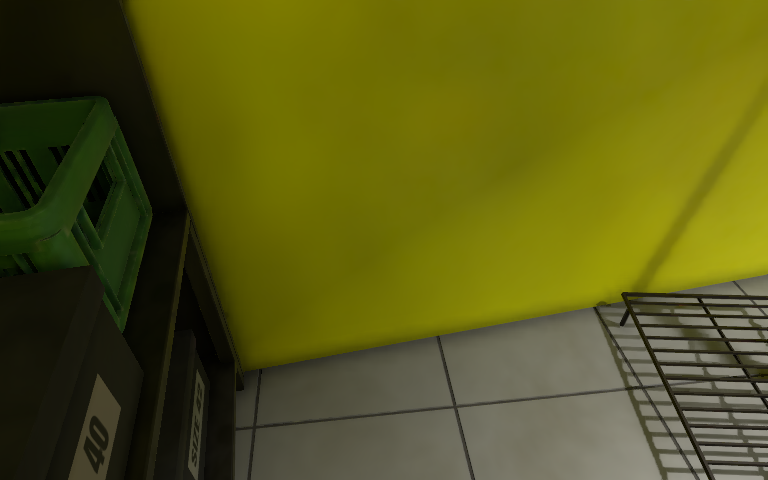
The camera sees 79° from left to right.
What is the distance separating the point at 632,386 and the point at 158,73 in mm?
772

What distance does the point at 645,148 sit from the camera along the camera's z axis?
2.120 ft

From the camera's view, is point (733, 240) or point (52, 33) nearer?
point (52, 33)

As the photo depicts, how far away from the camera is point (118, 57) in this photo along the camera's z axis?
419 millimetres

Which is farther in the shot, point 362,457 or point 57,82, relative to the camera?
point 362,457

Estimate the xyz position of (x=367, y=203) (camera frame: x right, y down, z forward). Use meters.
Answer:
(-0.021, -0.047, 0.600)

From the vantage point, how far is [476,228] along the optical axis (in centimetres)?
67.0

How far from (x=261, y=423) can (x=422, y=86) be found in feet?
1.71

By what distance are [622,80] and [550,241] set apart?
0.25 m

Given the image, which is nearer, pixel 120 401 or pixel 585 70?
pixel 120 401

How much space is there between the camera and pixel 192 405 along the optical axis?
21.78 inches

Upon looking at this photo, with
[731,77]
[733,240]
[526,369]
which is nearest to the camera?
[731,77]

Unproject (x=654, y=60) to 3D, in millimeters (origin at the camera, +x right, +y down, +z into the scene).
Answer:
(323, -214, 561)

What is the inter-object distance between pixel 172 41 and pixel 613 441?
0.74 meters

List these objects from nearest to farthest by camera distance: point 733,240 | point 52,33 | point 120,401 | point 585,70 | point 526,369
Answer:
1. point 120,401
2. point 52,33
3. point 585,70
4. point 526,369
5. point 733,240

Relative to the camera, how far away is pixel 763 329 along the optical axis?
756 millimetres

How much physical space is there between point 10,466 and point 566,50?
579mm

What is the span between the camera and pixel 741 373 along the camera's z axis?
0.75 metres

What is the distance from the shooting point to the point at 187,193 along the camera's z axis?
0.54 meters

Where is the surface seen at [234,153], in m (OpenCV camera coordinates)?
(-0.164, -0.095, 0.517)

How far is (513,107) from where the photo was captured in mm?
559

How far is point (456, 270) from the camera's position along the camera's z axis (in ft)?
2.35

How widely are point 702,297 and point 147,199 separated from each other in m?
0.87
